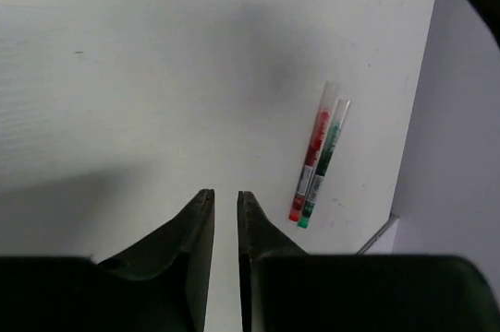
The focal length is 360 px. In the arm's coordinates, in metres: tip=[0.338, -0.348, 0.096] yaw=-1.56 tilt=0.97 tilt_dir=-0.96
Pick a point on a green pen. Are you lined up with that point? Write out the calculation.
Green pen: at (343, 105)
Spot straight below the gripper: (117, 152)
Offset right in the image ~ 0.259 m
Offset up in the image ~ -0.026 m (measured in the arm's xy plane; from this camera angle, the point appears above the landing spot)
Image right, in the arm's axes = (cos(yaw), sin(yaw)) = (cos(-1.56), sin(-1.56)) = (0.011, -1.000)
Image up, in the arm's axes = (-sin(yaw), cos(yaw)) = (1.000, 0.011)
Move = offset right * image right + offset up * image up = 0.259 * (0.011, -1.000) + (-0.026) * (1.000, 0.011) = (-0.023, -0.259) m
Target = tip + move = (0.338, -0.348) + (-0.023, -0.259) = (0.315, -0.607) m
Length of the move = sqrt((-0.023)**2 + (-0.259)**2) = 0.260 m
Lined up (within 0.02 m)? 0.260 >= 0.02, so no
